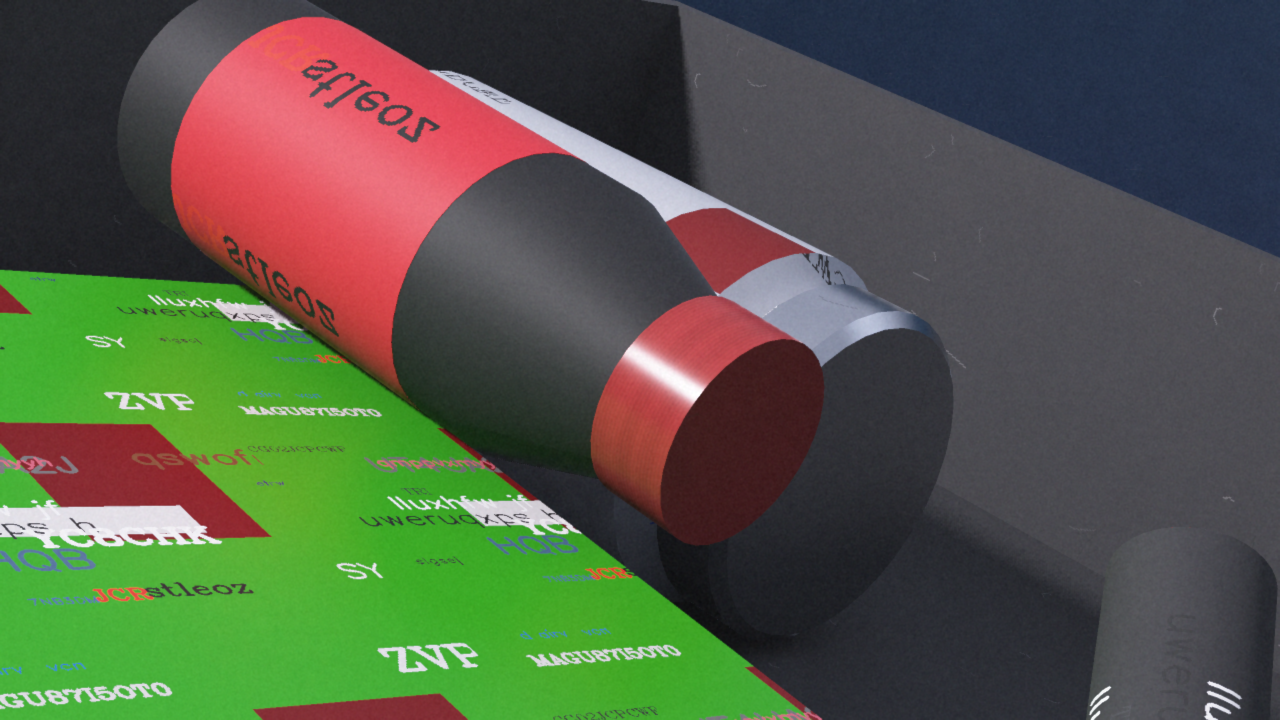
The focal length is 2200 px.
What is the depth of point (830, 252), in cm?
48.6
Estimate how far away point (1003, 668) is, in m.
0.380
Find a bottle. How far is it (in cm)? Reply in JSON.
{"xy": [465, 262], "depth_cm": 29.0}
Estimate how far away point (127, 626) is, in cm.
22.3
